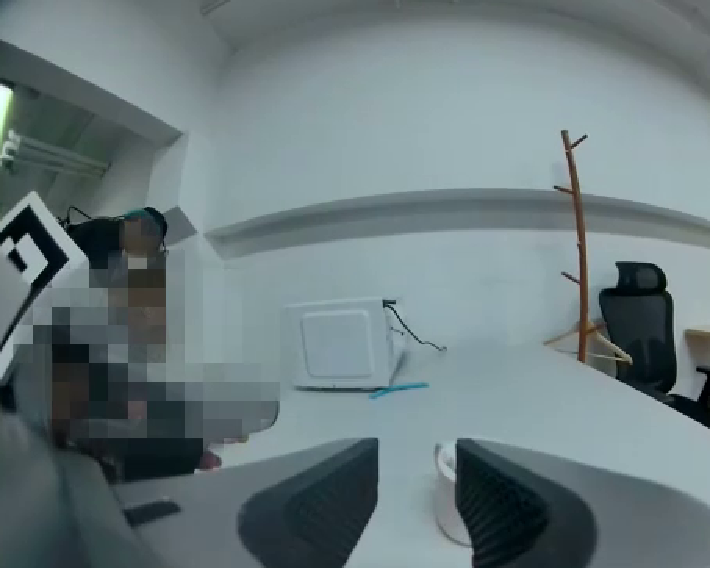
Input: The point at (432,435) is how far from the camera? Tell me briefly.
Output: The point at (432,435) sits about 357 mm away.
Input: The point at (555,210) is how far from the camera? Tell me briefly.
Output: The point at (555,210) sits about 969 mm away.
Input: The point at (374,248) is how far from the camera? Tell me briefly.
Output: The point at (374,248) sits about 1243 mm away.
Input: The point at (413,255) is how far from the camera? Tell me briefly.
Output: The point at (413,255) sits about 1179 mm away.
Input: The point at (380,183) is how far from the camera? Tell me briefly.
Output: The point at (380,183) sits about 1105 mm away.
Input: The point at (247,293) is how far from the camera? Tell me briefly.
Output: The point at (247,293) sits about 1465 mm away.
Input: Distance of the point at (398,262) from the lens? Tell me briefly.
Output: Close to 1201 mm.
